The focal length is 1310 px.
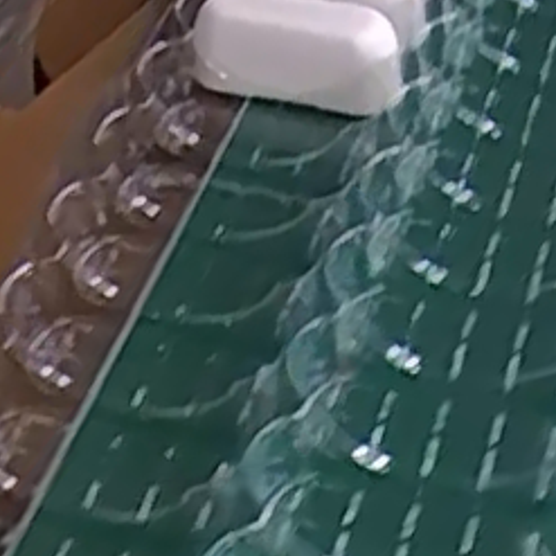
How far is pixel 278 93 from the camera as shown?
404 mm

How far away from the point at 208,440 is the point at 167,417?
0.01m

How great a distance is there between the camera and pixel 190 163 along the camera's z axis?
0.40 meters

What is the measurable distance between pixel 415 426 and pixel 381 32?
130mm

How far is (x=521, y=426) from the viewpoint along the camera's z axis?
323 millimetres

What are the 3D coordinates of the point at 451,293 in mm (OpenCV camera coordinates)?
(46, 4, 350)

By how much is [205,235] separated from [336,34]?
0.08m

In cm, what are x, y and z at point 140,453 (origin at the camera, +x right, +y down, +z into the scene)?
(-3.4, 4.4, 32.8)

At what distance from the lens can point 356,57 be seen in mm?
394

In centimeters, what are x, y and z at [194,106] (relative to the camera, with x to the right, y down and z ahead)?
(-2.6, -5.4, 41.5)

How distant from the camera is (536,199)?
1.234 feet

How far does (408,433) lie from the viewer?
0.32 m

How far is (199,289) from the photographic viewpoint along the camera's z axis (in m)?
0.36

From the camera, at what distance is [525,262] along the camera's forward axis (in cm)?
35.9

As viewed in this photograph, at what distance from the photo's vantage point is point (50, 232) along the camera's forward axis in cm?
34.9

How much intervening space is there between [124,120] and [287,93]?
0.06 m

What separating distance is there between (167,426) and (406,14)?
156 mm

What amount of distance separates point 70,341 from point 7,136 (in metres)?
0.56
